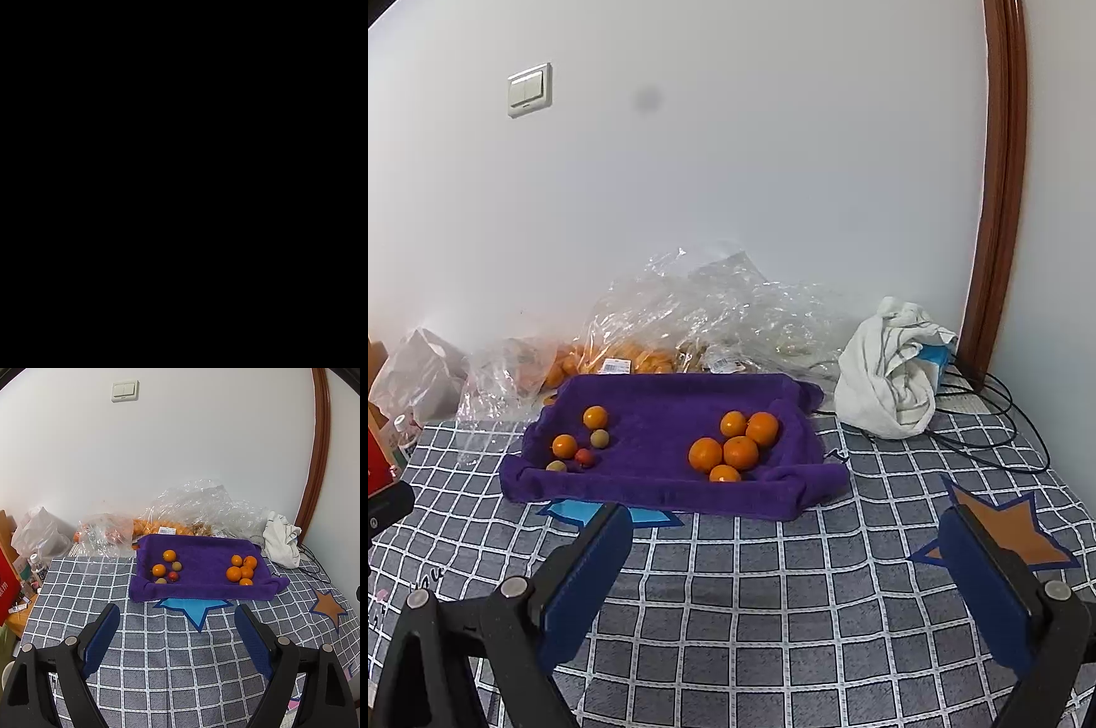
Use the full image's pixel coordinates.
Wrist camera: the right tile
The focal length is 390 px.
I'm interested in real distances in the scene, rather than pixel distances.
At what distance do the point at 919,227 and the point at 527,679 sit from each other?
710 millimetres

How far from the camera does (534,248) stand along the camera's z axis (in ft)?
2.067

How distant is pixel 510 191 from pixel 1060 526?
0.965 metres

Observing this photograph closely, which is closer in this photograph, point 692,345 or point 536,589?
point 536,589

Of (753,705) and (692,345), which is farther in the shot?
(692,345)

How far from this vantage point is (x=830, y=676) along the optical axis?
0.220 metres

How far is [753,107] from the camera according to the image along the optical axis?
51.4cm

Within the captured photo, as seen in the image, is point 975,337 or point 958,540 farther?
point 975,337

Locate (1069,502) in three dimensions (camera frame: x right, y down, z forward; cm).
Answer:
(41.7, 16.5, 32.4)

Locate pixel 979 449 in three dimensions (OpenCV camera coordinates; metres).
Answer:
(0.322, 0.108, 0.425)

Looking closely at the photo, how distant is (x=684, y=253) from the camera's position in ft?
2.072

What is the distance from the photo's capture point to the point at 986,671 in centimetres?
18.6

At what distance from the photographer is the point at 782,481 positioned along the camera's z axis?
36.8cm

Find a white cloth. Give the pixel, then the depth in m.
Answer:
[894,380], 0.478 m

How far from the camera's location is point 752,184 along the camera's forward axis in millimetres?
575

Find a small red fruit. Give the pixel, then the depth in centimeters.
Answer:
[584,456], 44.1 centimeters

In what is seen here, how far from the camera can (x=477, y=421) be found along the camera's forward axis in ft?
1.716

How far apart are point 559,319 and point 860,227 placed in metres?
0.568

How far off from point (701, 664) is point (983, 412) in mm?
514

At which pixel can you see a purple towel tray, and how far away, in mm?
(664, 481), 383 mm
